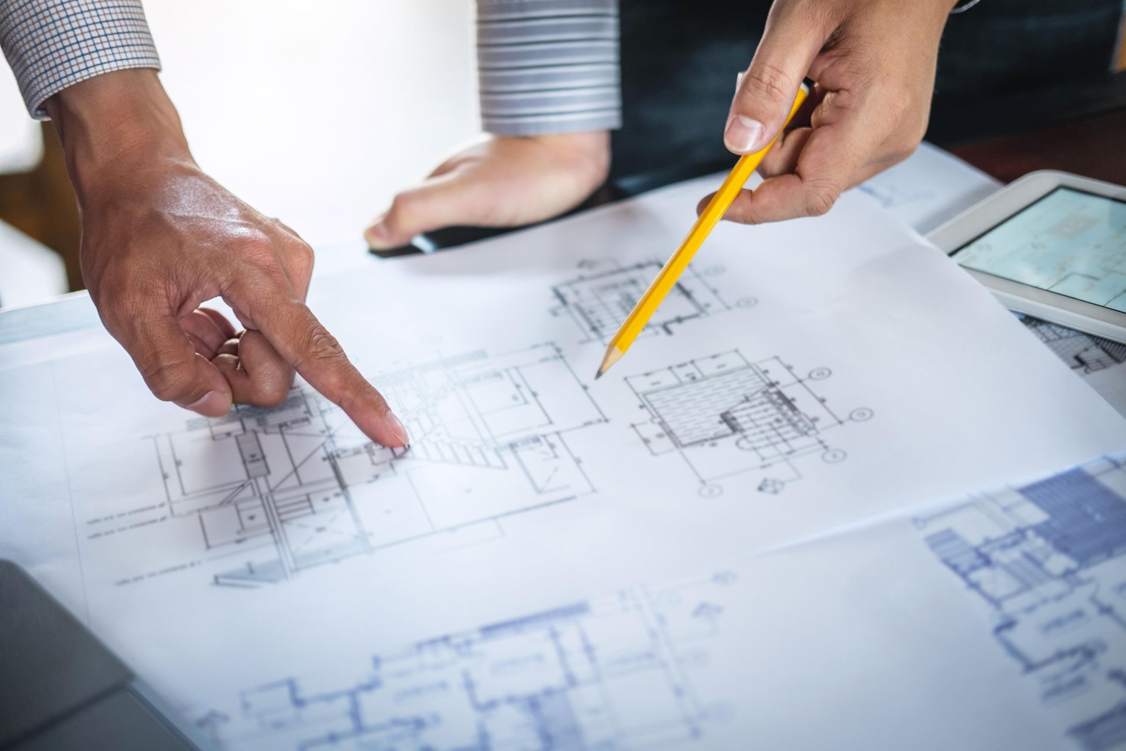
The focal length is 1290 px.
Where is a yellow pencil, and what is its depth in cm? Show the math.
Location: (687, 250)
Edges: (594, 378), (806, 85)
Span in pixels = sqrt((806 - 594)^2 + (378 - 85)^2) = 362 px
Actual span ≈ 15.5 cm
Depth = focal length * actual span / span in pixels = 1290 * 15.5 / 362 = 55.2 cm
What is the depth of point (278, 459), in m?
0.545
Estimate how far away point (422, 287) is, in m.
0.646
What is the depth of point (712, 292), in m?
0.630
